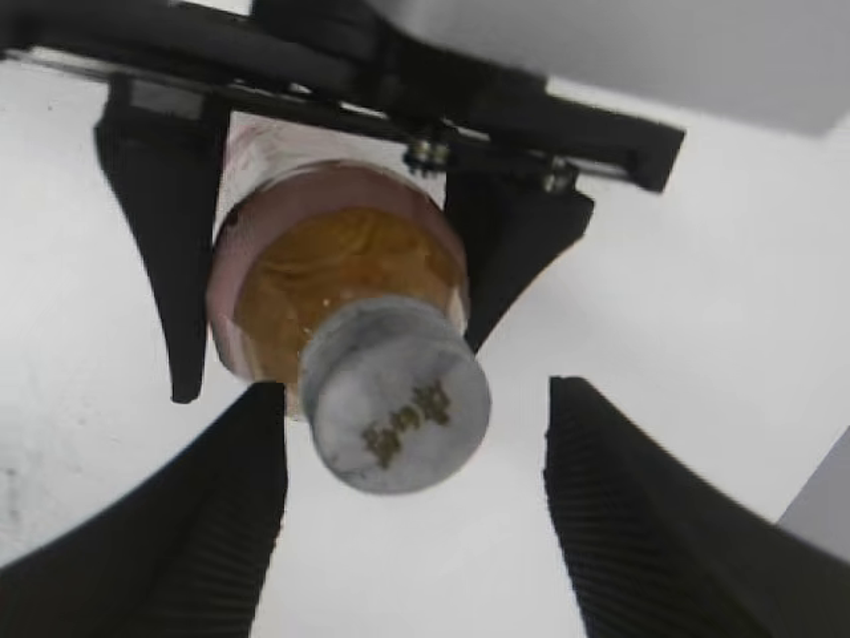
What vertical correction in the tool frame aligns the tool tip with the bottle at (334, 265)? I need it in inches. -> Up: 1.1 in
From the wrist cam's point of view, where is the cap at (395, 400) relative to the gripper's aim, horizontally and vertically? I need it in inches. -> Left: 0.2 in and up: 0.8 in
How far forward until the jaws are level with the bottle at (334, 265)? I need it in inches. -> 0.5 in
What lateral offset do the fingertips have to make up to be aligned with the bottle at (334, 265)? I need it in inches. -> Left: 0.6 in
